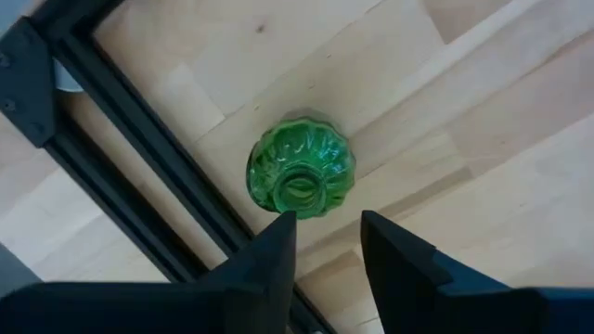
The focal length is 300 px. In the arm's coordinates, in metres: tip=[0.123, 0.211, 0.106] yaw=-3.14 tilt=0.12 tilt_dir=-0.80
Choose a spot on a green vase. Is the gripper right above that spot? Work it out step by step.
Green vase: pixel (300, 173)
Going straight down, the gripper lands at: (327, 177)
Error right in the image ≈ -0.014 m
Error up in the image ≈ 0.004 m
Image right, in the arm's axes = (cos(yaw), sin(yaw)) = (cos(-3.14), sin(-3.14)) = (-1.000, -0.002)
Image up, in the arm's axes = (-sin(yaw), cos(yaw)) = (0.002, -1.000)
Move = error right × image right + error up × image up = -0.014 × (-1.000, -0.002) + 0.004 × (0.002, -1.000) = (0.014, -0.004) m
Target = tip + move = (0.123, 0.211) + (0.014, -0.004) = (0.137, 0.207) m
Distance to move = √(0.014² + (-0.004)²) = 0.015 m
Lined up (within 0.02 m)? 0.015 < 0.02, so yes
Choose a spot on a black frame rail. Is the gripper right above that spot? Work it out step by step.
Black frame rail: pixel (48, 35)
Going straight down, the gripper lands at: (327, 177)
Error right in the image ≈ -0.183 m
Error up in the image ≈ 0.081 m
Image right, in the arm's axes = (cos(yaw), sin(yaw)) = (cos(-3.14), sin(-3.14)) = (-1.000, -0.002)
Image up, in the arm's axes = (-sin(yaw), cos(yaw)) = (0.002, -1.000)
Move = error right × image right + error up × image up = -0.183 × (-1.000, -0.002) + 0.081 × (0.002, -1.000) = (0.183, -0.081) m
Target = tip + move = (0.123, 0.211) + (0.183, -0.081) = (0.306, 0.130) m
Distance to move = √(0.183² + (-0.081)²) = 0.200 m
Lined up (within 0.02 m)? 0.200 ≥ 0.02, so no
